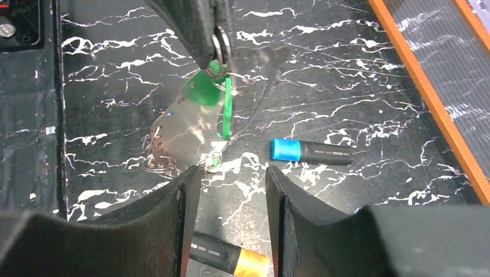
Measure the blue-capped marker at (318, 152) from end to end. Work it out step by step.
Actual size ≈ 10.6 cm
Endpoints: (271, 148), (352, 156)
Size in the image = √((352 - 271)² + (156 - 148)²) = 81 px
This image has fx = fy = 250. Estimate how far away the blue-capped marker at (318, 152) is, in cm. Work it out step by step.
Depth = focal length · actual size / size in the image = 250 · 10.6 / 81 = 32.7 cm
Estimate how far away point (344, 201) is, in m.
0.308
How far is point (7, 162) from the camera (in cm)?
26.7
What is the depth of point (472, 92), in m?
0.397
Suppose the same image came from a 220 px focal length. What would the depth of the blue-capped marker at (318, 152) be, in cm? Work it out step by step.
Depth = focal length · actual size / size in the image = 220 · 10.6 / 81 = 28.8 cm
